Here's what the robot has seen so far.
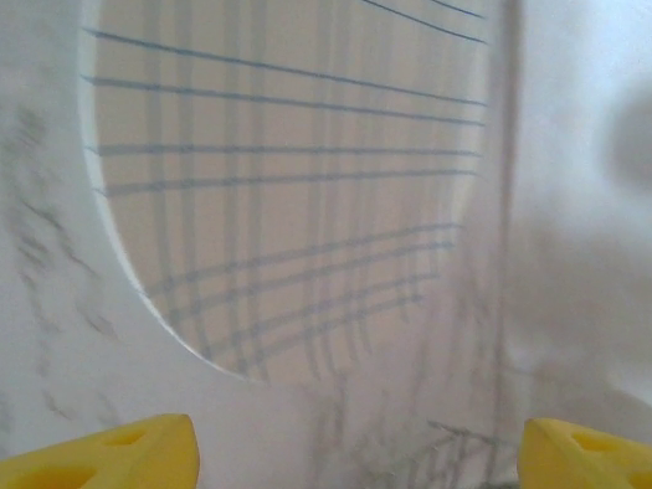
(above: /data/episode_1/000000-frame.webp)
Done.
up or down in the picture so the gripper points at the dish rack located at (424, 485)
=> Down, in the camera frame.
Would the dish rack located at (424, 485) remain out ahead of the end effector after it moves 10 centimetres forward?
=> Yep.
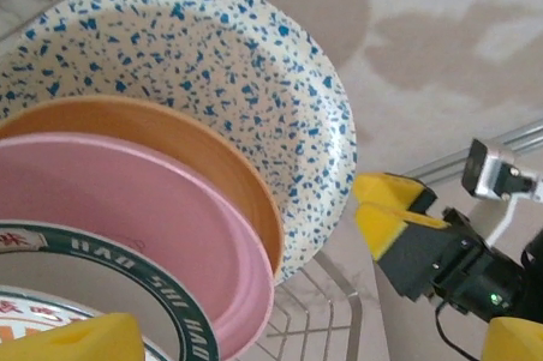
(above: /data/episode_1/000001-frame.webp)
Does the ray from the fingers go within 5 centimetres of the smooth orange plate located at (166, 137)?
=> Nope.
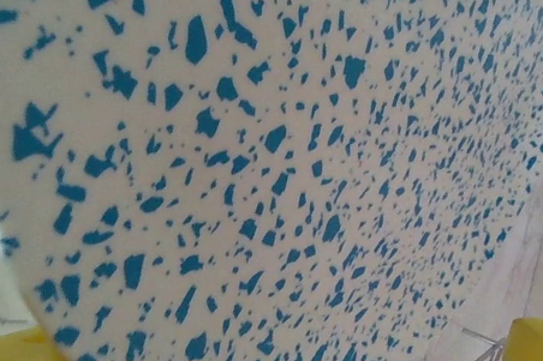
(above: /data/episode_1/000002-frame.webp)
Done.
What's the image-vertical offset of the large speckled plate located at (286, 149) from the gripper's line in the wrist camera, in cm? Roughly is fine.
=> About 3 centimetres up.
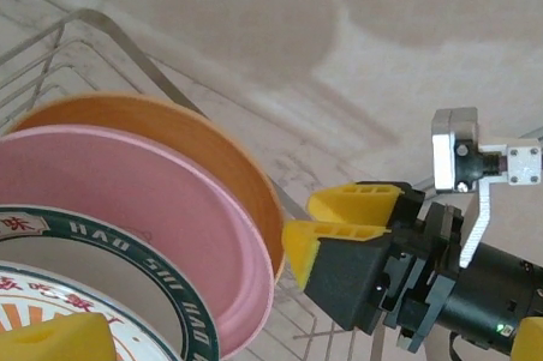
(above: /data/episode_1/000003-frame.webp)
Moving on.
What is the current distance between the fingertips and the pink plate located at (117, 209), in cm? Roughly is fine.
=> It measures 21 centimetres.
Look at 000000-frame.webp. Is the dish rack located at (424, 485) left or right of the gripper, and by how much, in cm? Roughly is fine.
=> Something like 6 centimetres to the right.
